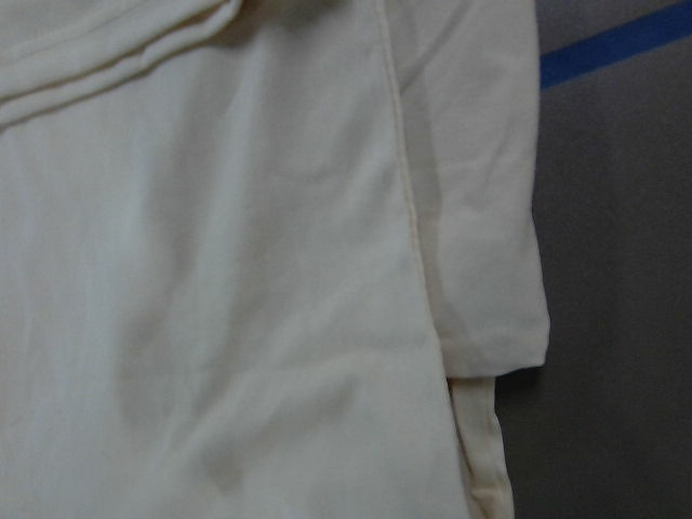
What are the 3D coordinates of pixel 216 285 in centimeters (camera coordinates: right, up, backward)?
(-4.6, -1.0, -17.8)

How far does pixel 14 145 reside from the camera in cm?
20.8

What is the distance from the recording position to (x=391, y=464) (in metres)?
0.161

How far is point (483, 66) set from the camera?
153 millimetres

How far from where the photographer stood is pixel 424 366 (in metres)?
0.161

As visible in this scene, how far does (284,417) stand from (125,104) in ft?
0.431

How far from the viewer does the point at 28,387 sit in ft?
0.675

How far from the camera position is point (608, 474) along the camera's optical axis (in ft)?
0.503

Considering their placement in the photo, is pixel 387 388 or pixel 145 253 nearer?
pixel 387 388

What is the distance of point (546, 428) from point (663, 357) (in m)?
0.041

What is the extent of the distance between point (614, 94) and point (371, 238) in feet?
0.281

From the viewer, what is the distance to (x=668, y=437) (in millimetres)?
149

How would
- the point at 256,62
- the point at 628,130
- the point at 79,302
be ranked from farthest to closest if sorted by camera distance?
the point at 79,302 → the point at 256,62 → the point at 628,130

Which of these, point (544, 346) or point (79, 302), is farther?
point (79, 302)

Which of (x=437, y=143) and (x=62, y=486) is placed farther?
(x=62, y=486)

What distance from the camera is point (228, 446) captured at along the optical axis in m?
0.174

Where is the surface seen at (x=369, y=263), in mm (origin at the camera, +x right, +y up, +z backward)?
(7, -2, -165)

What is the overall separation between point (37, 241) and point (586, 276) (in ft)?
0.680

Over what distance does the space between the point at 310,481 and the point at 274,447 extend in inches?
0.66

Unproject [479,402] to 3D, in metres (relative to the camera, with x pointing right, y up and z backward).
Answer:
(0.042, -0.047, -0.160)

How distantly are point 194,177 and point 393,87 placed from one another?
0.077 meters

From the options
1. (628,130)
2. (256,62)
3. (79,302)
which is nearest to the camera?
(628,130)

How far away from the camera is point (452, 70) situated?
156 millimetres
